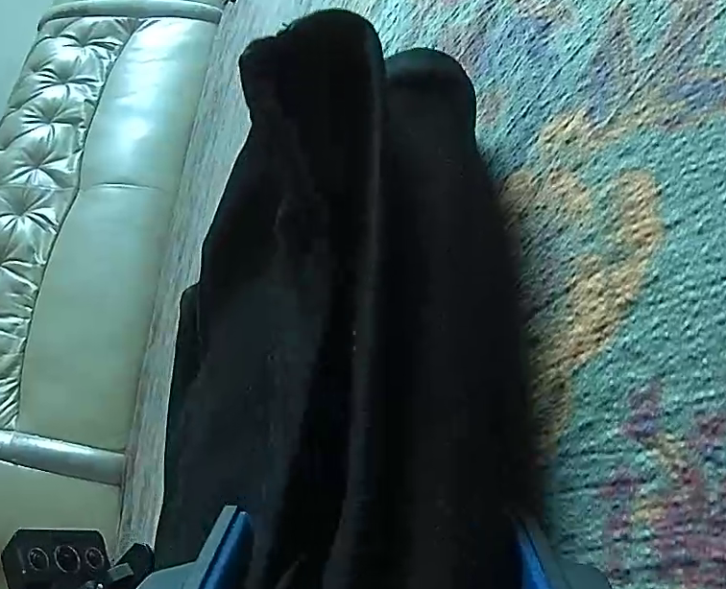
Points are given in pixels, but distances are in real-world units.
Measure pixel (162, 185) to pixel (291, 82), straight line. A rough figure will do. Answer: 57 in
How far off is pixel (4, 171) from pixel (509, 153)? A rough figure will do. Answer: 70 in
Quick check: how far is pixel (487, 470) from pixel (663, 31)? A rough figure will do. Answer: 5 in
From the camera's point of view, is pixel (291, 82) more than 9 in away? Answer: no
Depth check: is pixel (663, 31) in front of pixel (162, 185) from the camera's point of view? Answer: yes
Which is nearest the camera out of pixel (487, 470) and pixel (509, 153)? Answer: pixel (487, 470)
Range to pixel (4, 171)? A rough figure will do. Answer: 59 in
